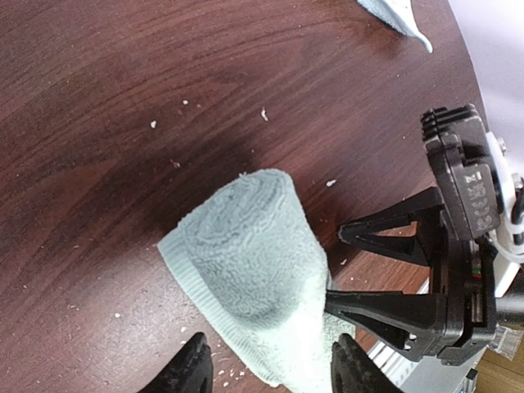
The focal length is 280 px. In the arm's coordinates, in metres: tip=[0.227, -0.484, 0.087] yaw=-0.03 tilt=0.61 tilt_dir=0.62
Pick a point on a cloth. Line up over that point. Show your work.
Cloth: at (244, 254)
Spot straight below the gripper: (244, 320)
Gap right in the picture ≈ -0.002 m
Gap up in the picture ≈ 0.033 m
Picture right, in the arm's axes = (cos(yaw), sin(yaw)) = (cos(-0.03), sin(-0.03)) = (1.000, -0.030)
Picture up, in the arm's axes = (-sin(yaw), cos(yaw)) = (0.030, 1.000)
Move = gap right × picture right + gap up × picture up = -0.002 × (1.000, -0.030) + 0.033 × (0.030, 1.000) = (-0.001, 0.033) m
Goal = tip + move = (0.227, -0.484) + (-0.001, 0.033) = (0.226, -0.451) m
Distance to move = √((-0.001)² + 0.033²) = 0.033 m
Lined up before the move (within 0.02 m)? 0.033 ≥ 0.02, so no
